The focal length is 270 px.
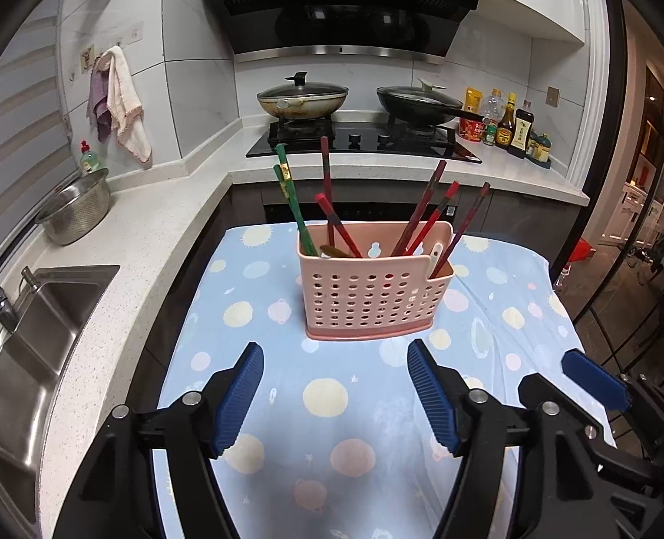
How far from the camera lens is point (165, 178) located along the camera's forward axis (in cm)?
64.4

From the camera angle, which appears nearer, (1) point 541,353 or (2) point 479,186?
(1) point 541,353

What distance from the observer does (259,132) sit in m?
0.969

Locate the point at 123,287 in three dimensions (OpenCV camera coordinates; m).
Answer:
(-0.340, 0.029, 0.339)

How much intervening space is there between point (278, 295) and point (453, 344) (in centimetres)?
27.2

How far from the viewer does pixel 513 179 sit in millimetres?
669

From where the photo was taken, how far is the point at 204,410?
2.60 inches

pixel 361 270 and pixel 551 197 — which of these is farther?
pixel 551 197

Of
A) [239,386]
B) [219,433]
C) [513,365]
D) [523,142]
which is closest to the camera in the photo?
[219,433]

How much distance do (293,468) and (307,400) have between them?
3.37 inches

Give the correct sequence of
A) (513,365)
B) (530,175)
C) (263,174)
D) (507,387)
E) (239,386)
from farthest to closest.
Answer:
(530,175) → (263,174) → (513,365) → (507,387) → (239,386)

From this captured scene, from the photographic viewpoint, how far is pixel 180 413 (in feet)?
0.200

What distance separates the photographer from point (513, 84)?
866mm

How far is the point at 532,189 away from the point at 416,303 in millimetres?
728

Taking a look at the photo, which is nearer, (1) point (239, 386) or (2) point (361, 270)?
(1) point (239, 386)

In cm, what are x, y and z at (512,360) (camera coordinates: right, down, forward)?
(26.7, 13.4, 31.3)

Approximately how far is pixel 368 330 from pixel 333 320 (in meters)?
0.052

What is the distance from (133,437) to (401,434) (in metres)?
0.284

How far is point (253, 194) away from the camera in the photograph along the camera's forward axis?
71.8 centimetres

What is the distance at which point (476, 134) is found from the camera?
3.058 feet

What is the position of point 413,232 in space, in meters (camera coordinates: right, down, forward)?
(0.095, -0.044, 0.301)

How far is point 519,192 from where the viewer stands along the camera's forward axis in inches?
27.50

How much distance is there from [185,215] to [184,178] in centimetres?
24.3
